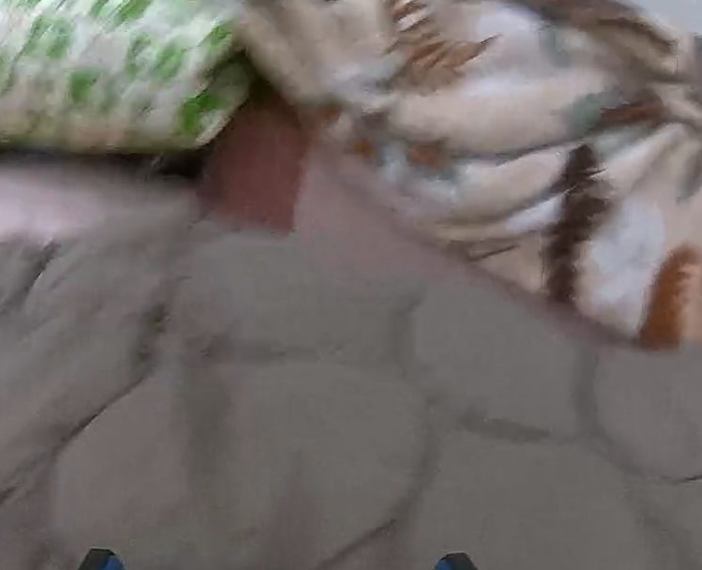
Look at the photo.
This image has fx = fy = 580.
which is nearer, the grey quilted padded garment @ (x=268, y=400) or point (x=352, y=275)
a: point (x=352, y=275) b: the grey quilted padded garment @ (x=268, y=400)
b
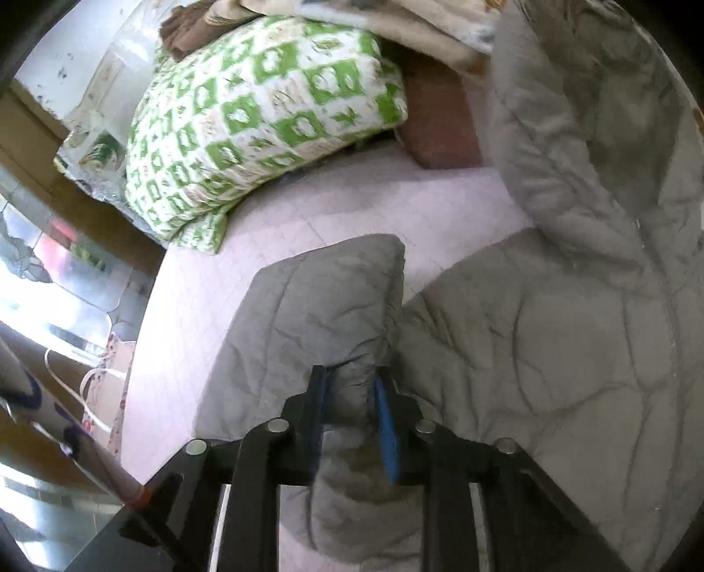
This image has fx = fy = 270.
which is nearer, point (x=135, y=187) or the grey-olive quilted puffer coat @ (x=550, y=352)
a: the grey-olive quilted puffer coat @ (x=550, y=352) b: point (x=135, y=187)
a
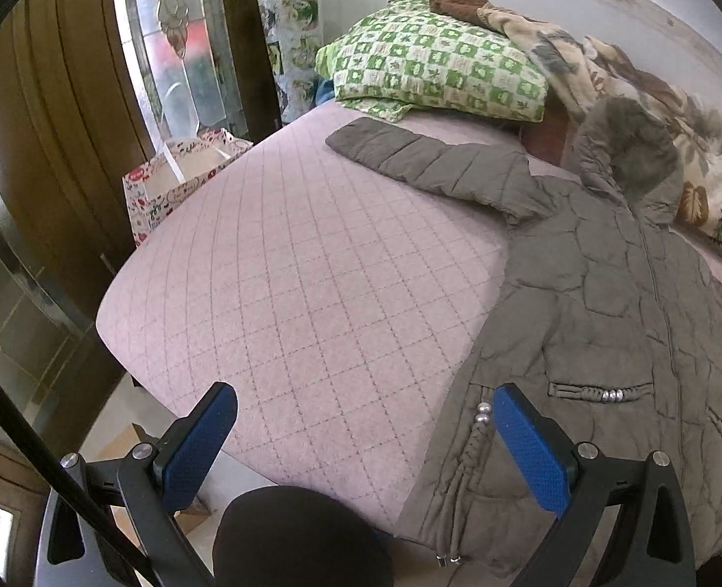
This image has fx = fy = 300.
which is nearer, the coat @ (x=614, y=338) or the green checked pillow @ (x=441, y=66)
a: the green checked pillow b: the coat
b
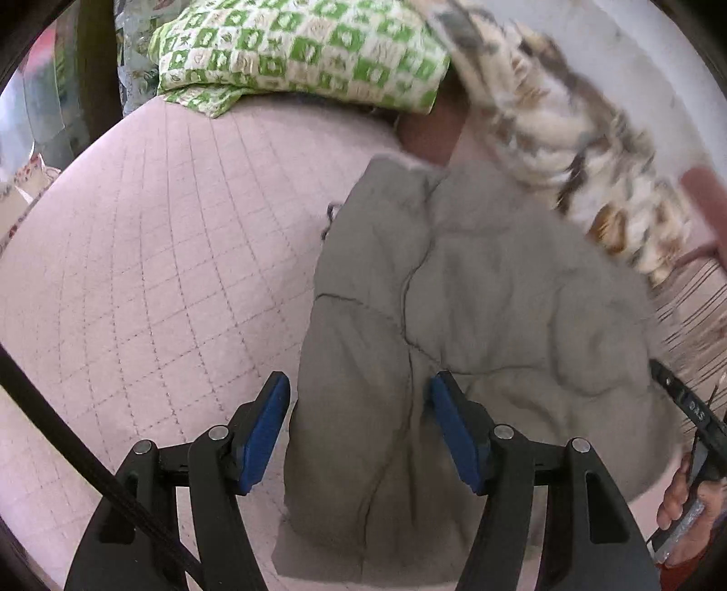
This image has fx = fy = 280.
which is nearer, the pink quilted bed @ (x=136, y=273) or the grey-brown padded jacket @ (x=477, y=296)
a: the pink quilted bed b: the grey-brown padded jacket
b
